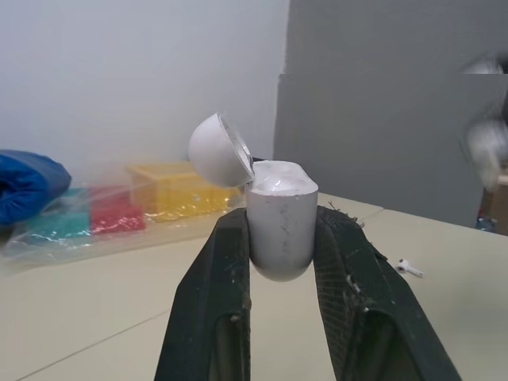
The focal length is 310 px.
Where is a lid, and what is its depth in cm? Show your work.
Position in the image: (219, 155)
Edge pixels: (199, 125), (239, 185)
Apparent span = sqrt((239 - 199)**2 + (185 - 125)**2) = 72 px
Physical span ~ 1.9 cm
Distance from the camera = focal length * physical span / apparent span = 310 * 1.9 / 72 = 8.2 cm
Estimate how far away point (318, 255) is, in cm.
8.4
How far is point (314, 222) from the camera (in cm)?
8.5
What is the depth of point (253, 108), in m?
0.87
